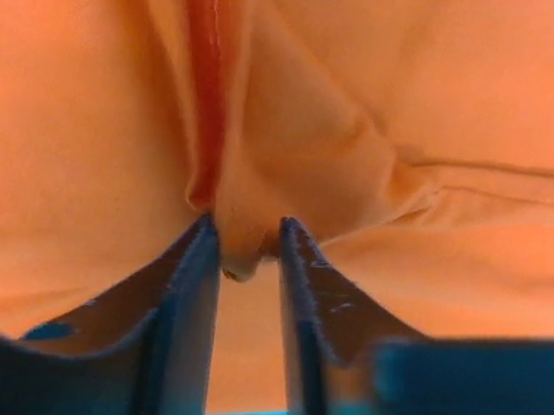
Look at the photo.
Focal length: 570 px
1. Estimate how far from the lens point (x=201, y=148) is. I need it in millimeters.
approx. 149mm
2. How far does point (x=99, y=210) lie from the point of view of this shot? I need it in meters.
approx. 0.150m
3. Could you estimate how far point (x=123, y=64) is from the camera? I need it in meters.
approx. 0.134m
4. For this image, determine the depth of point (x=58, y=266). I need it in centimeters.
approx. 15.3cm
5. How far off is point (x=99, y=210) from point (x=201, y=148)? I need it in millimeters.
approx. 32mm
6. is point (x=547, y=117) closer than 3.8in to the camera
no
